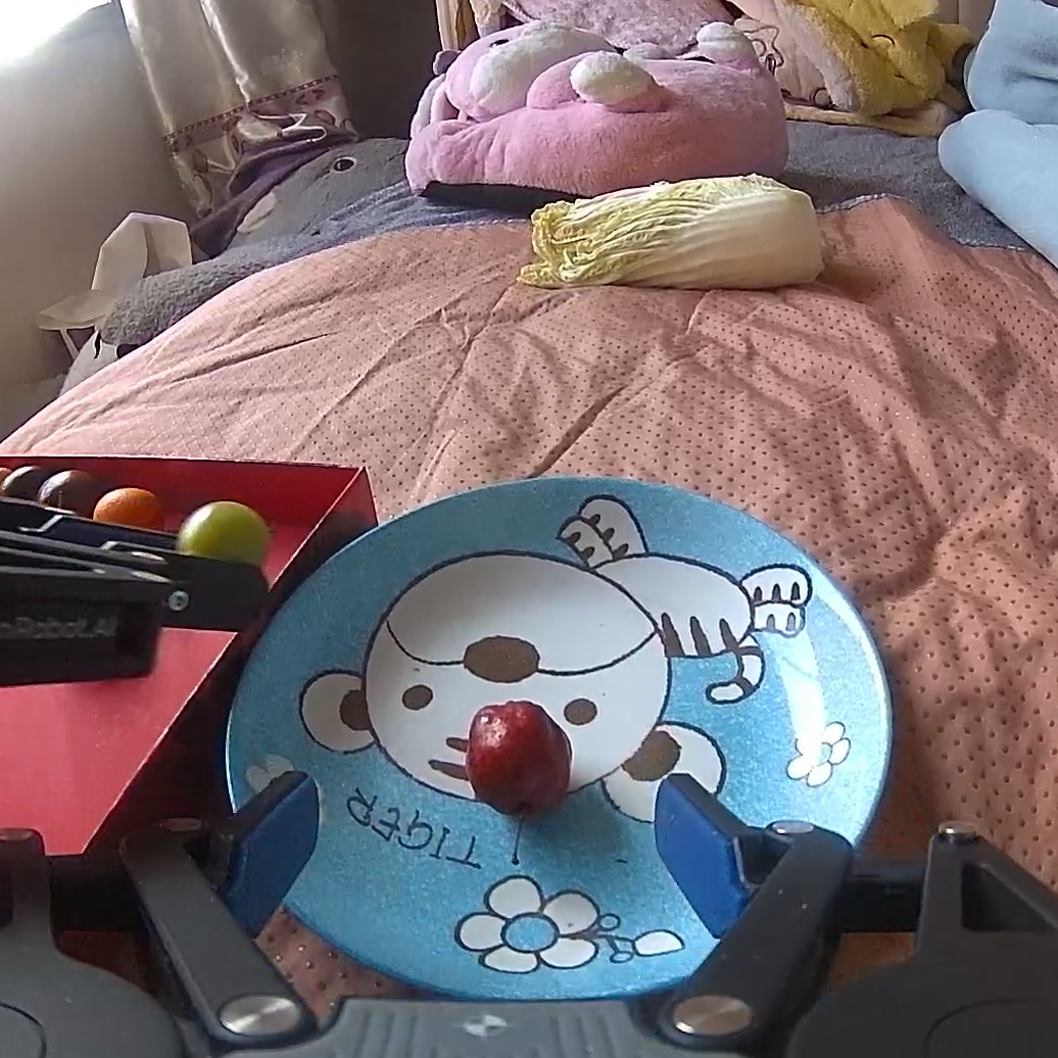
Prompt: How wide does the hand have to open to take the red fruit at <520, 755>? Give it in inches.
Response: I'd put it at 1.2 inches.

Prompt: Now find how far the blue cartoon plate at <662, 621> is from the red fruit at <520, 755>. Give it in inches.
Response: approx 3.6 inches

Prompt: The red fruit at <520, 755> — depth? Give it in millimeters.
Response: The depth is 209 millimeters.

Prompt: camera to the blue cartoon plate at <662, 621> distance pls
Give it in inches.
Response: Estimated at 10.7 inches.

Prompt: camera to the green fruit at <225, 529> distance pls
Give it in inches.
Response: The green fruit at <225, 529> sits about 8.0 inches away.

